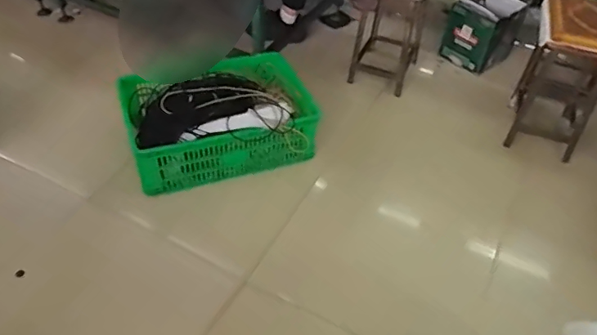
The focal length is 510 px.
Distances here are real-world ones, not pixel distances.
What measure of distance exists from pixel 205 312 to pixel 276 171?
575 millimetres

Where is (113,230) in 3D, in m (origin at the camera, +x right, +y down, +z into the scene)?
(-0.629, 0.212, 1.715)

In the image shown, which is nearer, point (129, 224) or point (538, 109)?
point (129, 224)

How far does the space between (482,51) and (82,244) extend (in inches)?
72.25

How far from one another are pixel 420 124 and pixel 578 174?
601mm

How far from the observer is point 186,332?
6.018 feet

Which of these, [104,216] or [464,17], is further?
[464,17]

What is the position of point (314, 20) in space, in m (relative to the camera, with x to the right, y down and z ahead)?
(0.080, -0.739, 2.528)

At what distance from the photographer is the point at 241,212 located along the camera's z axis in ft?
6.01

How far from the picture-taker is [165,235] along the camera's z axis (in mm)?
1776

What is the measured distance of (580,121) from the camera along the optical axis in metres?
1.87

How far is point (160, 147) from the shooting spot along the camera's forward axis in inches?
61.45

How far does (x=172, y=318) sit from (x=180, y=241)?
288 millimetres

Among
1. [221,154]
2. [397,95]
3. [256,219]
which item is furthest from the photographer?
[397,95]

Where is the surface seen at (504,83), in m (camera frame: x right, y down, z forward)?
(0.967, -0.393, 2.367)

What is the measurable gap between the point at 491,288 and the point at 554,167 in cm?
67.2

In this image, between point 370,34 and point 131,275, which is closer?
point 131,275

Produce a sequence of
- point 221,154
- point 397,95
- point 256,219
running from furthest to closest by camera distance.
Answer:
point 397,95, point 256,219, point 221,154

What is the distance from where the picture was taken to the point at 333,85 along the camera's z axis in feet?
7.26

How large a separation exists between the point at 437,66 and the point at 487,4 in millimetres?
393

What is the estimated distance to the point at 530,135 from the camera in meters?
1.98

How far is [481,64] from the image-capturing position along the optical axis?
90.41 inches

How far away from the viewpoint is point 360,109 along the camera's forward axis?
2.04m
